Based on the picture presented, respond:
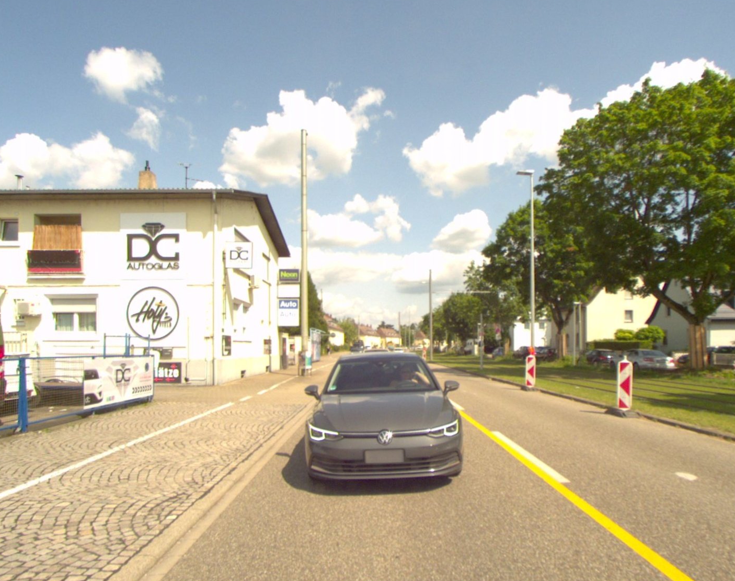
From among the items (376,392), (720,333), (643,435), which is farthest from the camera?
(720,333)

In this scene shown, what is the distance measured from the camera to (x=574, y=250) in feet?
119

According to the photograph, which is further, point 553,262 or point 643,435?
point 553,262

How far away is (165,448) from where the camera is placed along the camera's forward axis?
24.2ft

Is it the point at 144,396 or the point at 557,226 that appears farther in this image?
the point at 557,226

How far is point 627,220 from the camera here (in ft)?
76.2

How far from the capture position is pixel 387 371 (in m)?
6.31

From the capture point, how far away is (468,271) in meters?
57.3

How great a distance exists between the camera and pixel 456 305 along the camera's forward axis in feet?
241

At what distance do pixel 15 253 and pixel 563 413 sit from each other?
65.1 feet

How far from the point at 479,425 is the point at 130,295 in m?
14.5

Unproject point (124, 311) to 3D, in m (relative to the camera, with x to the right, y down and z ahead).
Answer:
(-9.14, 0.88, 18.07)

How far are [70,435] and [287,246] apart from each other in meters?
20.8

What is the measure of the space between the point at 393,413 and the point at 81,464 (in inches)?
179

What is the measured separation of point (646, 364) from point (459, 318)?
52361mm

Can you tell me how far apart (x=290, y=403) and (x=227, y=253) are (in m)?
7.40

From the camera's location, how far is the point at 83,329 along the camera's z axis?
18.5 metres

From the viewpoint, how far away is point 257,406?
1299cm

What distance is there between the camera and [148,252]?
18.2 meters

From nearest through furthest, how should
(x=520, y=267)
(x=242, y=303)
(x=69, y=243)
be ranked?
(x=69, y=243), (x=242, y=303), (x=520, y=267)

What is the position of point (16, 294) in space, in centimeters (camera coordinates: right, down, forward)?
(-1317, 21, 1820)

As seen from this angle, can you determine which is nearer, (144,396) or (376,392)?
(376,392)

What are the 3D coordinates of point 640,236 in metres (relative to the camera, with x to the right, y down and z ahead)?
(12.69, -2.43, 22.40)
